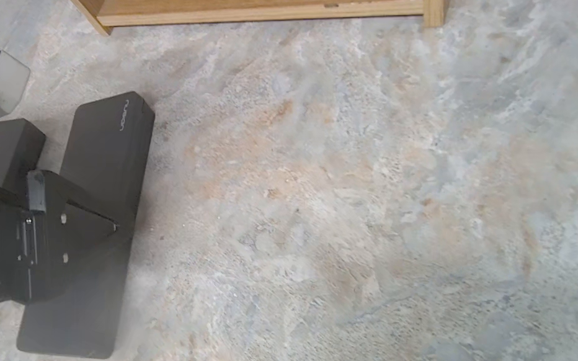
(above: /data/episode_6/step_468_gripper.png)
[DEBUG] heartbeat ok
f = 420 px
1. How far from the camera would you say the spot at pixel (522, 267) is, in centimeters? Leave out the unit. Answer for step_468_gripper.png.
22.6
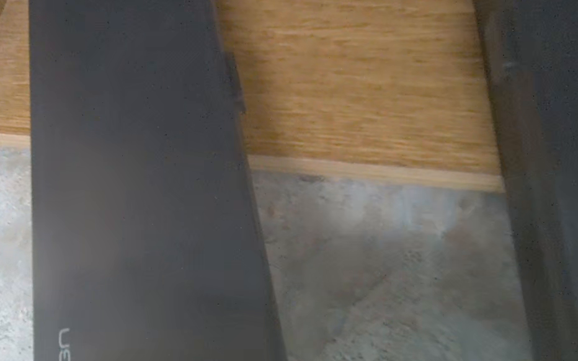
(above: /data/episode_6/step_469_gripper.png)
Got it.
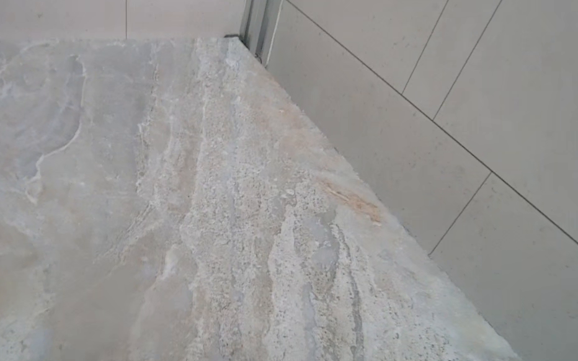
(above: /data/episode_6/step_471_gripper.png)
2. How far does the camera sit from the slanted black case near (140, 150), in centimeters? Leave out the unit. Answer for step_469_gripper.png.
12.7
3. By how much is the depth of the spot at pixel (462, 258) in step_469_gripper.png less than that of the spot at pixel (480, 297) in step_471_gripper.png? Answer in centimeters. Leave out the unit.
17.3
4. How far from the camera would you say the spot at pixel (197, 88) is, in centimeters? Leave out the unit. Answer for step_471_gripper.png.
40.1
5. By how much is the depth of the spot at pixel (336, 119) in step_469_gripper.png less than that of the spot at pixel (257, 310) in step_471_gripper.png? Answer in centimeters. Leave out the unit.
8.4
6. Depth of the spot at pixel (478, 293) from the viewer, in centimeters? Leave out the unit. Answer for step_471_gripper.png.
32.9
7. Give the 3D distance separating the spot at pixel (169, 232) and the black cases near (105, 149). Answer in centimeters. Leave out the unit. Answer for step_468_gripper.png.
8.9
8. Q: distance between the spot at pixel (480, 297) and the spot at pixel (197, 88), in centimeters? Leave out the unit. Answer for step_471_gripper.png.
29.1
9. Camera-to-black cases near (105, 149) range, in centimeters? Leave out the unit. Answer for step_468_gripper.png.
32.4
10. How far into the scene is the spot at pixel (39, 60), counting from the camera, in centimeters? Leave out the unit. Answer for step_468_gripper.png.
45.7
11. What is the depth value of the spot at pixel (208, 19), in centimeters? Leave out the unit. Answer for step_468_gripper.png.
36.1
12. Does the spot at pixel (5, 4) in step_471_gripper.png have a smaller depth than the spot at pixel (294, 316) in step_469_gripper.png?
no
